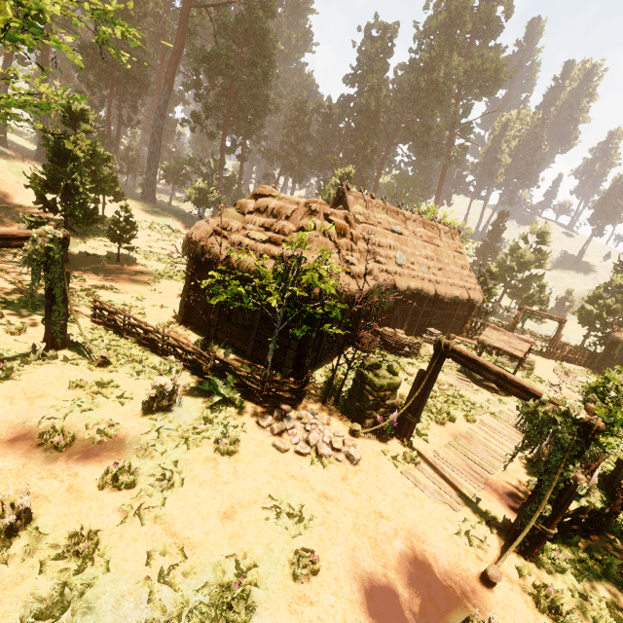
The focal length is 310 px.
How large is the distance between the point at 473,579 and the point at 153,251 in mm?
26237

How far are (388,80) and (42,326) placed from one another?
2374 inches

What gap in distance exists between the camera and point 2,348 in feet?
28.8

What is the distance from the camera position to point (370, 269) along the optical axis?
14.3 m

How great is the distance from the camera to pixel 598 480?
417 inches

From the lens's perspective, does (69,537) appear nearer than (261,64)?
Yes

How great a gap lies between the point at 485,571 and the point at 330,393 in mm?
6277

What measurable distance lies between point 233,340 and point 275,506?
750 centimetres

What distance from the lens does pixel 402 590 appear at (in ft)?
18.5

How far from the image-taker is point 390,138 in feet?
180

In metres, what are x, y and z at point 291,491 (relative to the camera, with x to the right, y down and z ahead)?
(-0.44, 4.00, 6.93)

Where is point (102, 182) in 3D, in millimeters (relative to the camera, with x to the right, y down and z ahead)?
(-15972, -9866, 23828)

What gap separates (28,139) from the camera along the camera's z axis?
68.4 metres

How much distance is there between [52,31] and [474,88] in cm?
6321

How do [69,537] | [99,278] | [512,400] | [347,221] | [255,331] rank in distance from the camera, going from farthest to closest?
1. [99,278]
2. [512,400]
3. [347,221]
4. [255,331]
5. [69,537]

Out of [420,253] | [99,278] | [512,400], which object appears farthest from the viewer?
[420,253]

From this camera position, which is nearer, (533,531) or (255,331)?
(533,531)

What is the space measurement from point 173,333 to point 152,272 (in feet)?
29.8

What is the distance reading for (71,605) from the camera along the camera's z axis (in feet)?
13.8

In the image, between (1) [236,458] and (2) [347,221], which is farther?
(2) [347,221]

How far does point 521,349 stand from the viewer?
15.2m

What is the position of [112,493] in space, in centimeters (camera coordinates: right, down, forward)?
(-374, 341, 586)

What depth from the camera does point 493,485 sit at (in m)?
9.08
